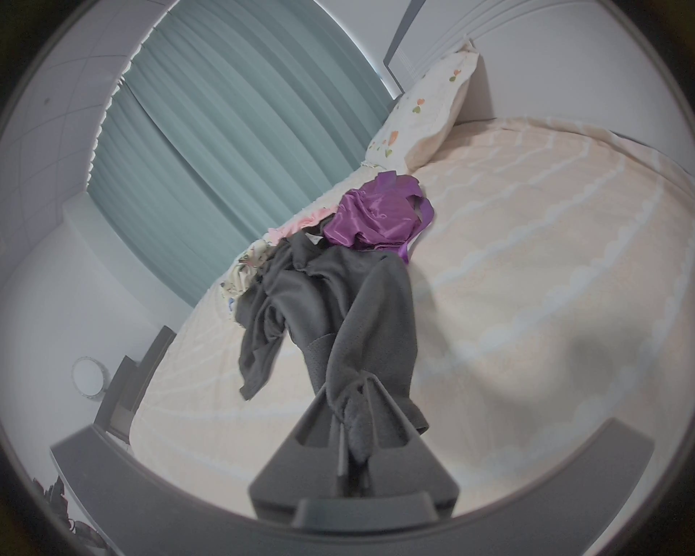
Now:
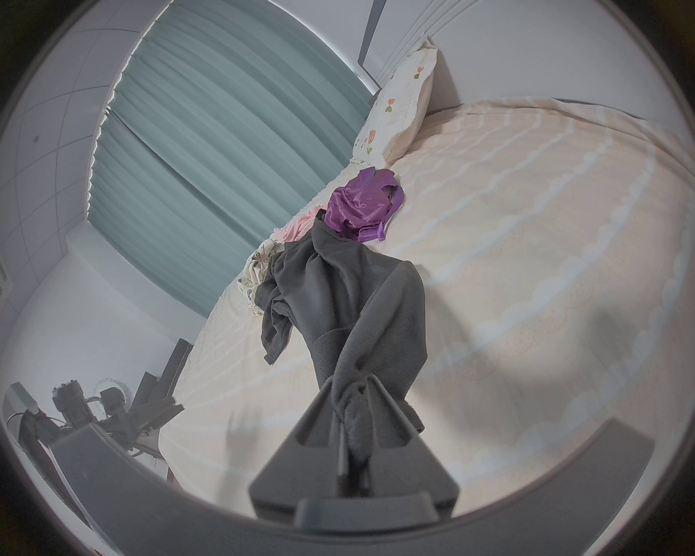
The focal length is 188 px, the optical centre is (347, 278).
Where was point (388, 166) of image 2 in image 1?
[410, 173]
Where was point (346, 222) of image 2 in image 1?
[359, 234]
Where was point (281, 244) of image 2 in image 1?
[274, 248]
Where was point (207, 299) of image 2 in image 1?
[197, 289]
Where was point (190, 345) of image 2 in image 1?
[173, 334]
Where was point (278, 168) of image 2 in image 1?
[285, 163]
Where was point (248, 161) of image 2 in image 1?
[255, 152]
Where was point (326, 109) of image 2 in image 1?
[343, 108]
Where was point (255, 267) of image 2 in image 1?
[241, 272]
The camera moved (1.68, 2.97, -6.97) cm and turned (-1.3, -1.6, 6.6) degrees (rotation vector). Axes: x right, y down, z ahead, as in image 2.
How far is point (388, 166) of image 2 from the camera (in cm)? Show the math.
Match in image 1: (410, 173)
Lens distortion: too large to triangulate
Depth by eye ~ 45.7 cm
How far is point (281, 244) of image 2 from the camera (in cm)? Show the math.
Match in image 1: (274, 248)
Lens distortion: small
With the camera's turn undone = (274, 248) rotated by (1.3, 1.6, -6.6) degrees = (277, 252)
Disparity in y = 252 - 244 = 8 px, too small to triangulate
Depth by eye ~ 47.8 cm
